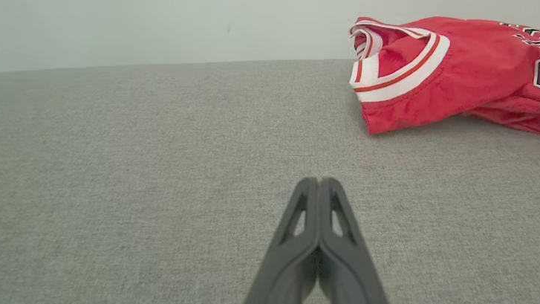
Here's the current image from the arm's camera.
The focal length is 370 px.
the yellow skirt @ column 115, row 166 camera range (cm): Can't see any yellow skirt
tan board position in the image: Can't see any tan board
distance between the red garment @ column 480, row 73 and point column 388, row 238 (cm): 14.7
